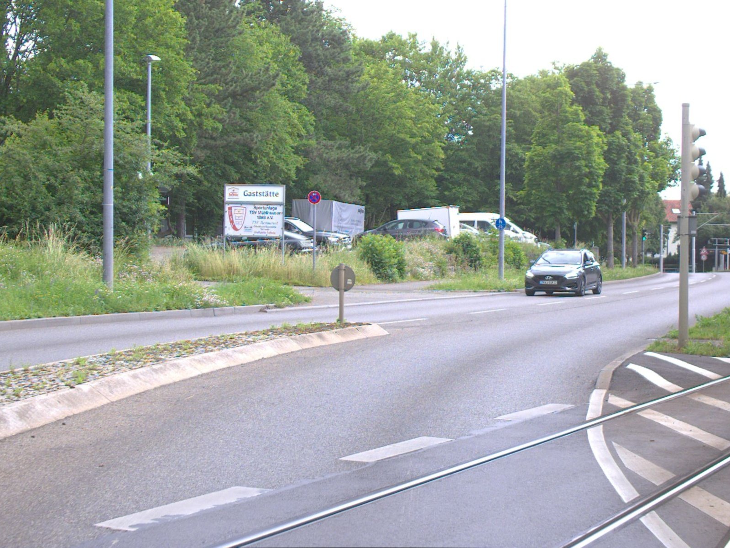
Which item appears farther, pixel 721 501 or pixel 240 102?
pixel 240 102

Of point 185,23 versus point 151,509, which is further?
point 185,23

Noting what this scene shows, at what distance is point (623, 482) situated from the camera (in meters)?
10.3

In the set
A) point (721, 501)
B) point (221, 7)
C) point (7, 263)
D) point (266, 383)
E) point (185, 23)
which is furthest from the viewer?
point (221, 7)

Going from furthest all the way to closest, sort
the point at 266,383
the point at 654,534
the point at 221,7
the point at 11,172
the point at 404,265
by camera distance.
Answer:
the point at 221,7
the point at 404,265
the point at 11,172
the point at 266,383
the point at 654,534

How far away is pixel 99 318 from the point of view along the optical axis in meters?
25.2

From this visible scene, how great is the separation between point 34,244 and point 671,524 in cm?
3138

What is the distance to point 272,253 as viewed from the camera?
51.0 meters

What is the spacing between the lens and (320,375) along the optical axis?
17.5 meters

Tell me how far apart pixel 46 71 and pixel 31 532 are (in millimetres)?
55409

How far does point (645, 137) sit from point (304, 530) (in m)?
69.8

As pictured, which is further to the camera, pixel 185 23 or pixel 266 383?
pixel 185 23

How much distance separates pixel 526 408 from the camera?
48.3 feet

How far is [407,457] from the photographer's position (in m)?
11.0

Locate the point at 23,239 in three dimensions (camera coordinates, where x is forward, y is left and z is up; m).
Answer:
(38.69, 8.48, 0.85)

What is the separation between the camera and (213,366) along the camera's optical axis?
662 inches

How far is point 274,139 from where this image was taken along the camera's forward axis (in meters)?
75.9

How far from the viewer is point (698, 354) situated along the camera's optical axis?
21849 mm

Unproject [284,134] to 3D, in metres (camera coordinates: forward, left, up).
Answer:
(76.72, 3.96, 6.81)

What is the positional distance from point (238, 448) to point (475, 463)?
1.74 m

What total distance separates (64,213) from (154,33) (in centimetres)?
2945

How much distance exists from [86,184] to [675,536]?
103ft

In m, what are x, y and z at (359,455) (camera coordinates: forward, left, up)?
(11.07, 0.04, -1.28)
